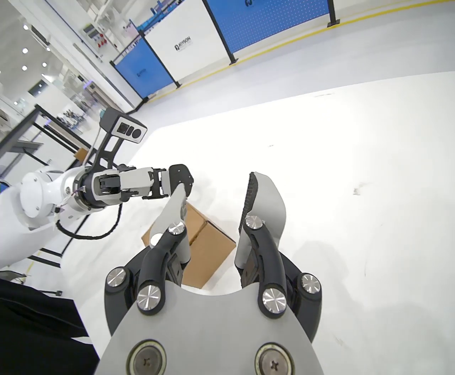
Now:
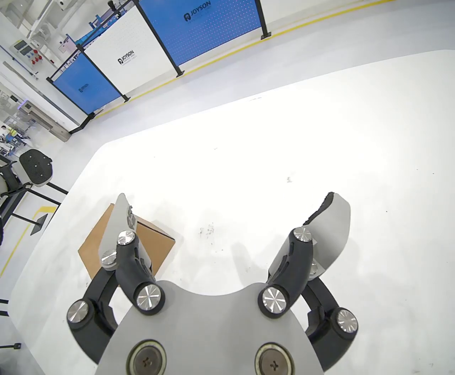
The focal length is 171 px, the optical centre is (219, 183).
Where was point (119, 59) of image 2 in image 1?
[176, 46]
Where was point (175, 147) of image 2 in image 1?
[232, 141]
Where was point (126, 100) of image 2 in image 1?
[177, 86]
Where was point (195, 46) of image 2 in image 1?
[251, 33]
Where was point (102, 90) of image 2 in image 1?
[157, 75]
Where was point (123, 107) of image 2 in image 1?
[175, 93]
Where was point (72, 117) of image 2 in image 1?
[128, 100]
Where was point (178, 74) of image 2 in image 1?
[231, 62]
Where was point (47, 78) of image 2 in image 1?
[110, 61]
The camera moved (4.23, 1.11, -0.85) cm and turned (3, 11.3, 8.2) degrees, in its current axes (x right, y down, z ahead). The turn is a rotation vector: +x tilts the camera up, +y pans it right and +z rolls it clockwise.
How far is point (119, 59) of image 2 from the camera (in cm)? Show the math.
Match in image 1: (176, 46)
Lens distortion: too large to triangulate
Depth by eye ≈ 269.4 cm
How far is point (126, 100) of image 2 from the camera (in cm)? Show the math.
Match in image 1: (177, 86)
Lens distortion: small
Corrected for the turn = (177, 86) rotated by (-3, -11.3, -8.2) degrees = (127, 100)
Shift in x = 127 − 126 = 1 px, too small to triangulate
Depth by eye ≈ 330.5 cm
